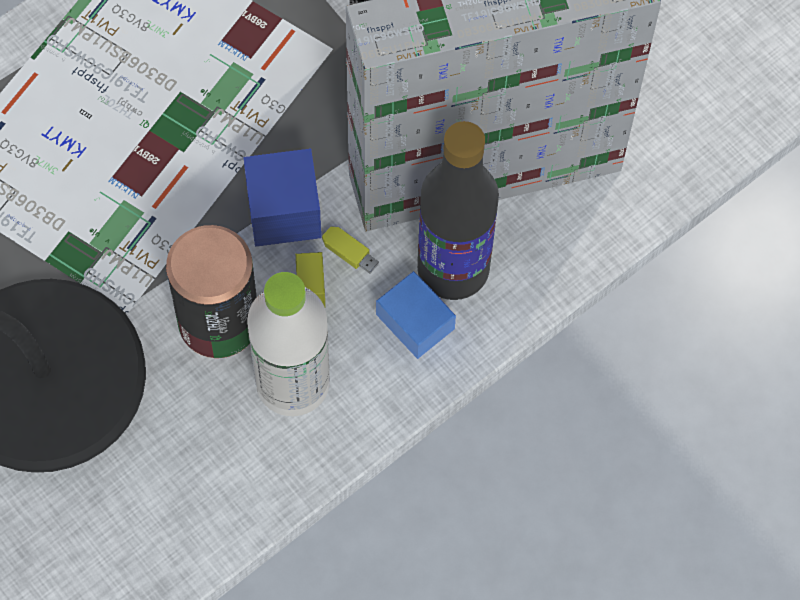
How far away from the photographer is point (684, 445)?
2437mm

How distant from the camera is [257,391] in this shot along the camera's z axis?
1.785m

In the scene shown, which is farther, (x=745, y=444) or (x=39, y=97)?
(x=745, y=444)

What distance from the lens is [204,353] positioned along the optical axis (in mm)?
1791

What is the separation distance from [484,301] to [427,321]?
0.065 meters

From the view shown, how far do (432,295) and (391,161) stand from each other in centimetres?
12.2

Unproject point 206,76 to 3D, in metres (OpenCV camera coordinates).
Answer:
(-0.165, -0.191, 1.900)

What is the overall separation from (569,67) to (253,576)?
2.925ft

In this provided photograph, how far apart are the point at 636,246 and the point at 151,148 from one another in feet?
1.360

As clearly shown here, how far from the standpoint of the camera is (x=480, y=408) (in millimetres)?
2450

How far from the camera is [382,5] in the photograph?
1.609m

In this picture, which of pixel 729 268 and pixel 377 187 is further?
pixel 729 268

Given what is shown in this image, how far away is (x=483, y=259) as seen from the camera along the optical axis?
5.808 feet

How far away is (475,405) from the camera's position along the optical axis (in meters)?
2.452

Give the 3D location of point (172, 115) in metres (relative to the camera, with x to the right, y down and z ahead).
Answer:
(-0.193, -0.156, 1.885)

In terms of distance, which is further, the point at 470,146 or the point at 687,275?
the point at 687,275

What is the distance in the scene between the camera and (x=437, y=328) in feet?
5.839
